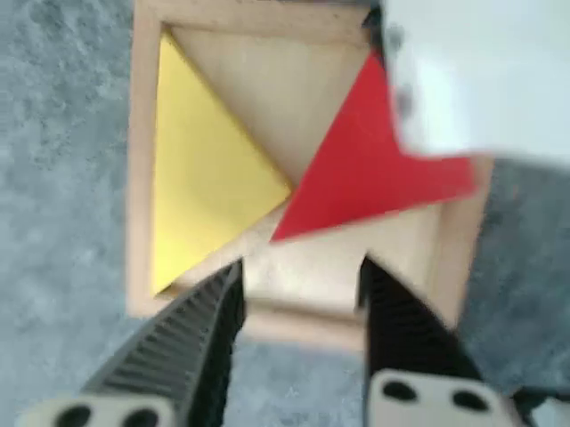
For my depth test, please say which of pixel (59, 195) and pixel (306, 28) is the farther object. pixel (59, 195)
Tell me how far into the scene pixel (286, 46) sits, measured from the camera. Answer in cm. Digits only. 13.2
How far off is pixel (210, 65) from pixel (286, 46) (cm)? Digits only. 2.6
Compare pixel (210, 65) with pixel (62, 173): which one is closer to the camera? pixel (210, 65)
